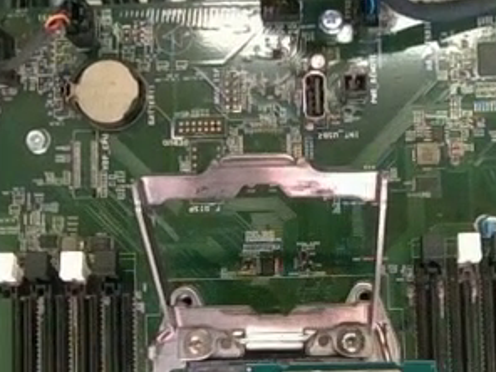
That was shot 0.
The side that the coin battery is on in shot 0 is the left.
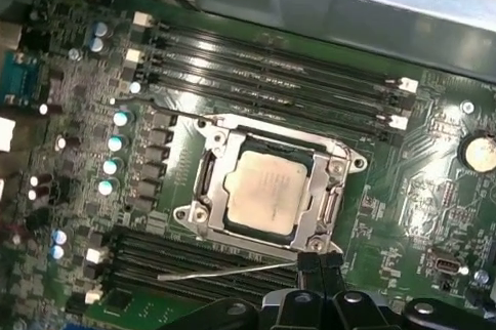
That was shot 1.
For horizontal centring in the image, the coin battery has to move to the left.
